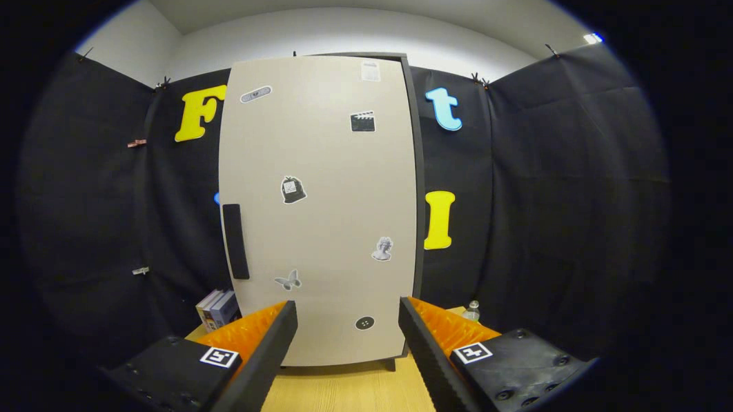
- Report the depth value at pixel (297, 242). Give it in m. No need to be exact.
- 0.33 m
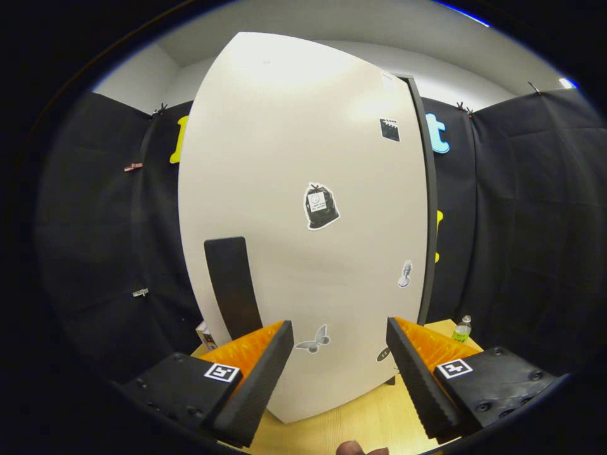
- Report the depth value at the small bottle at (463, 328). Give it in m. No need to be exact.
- 0.42 m
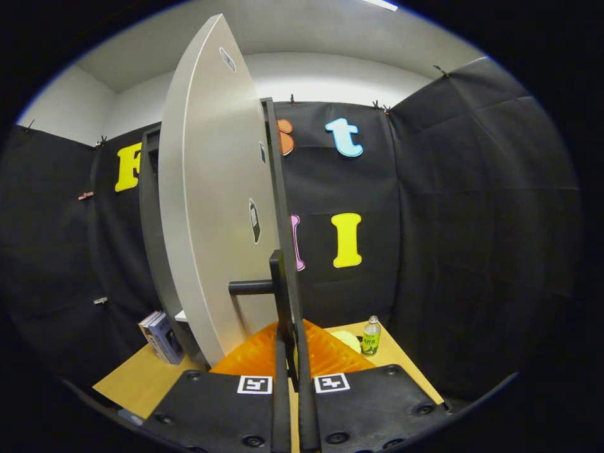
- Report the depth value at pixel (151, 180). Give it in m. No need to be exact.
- 0.42 m
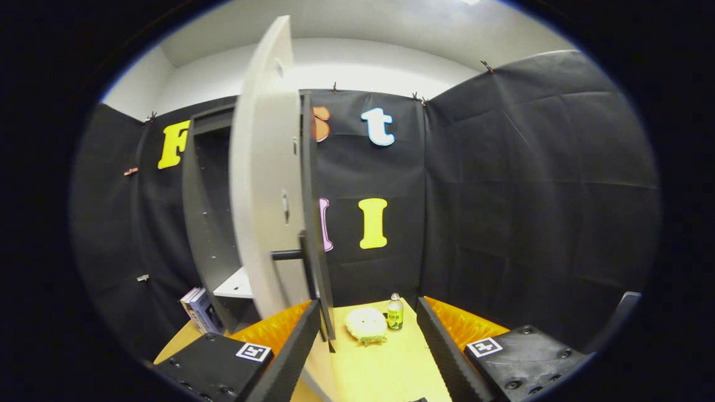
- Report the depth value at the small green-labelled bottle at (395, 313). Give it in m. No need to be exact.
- 0.60 m
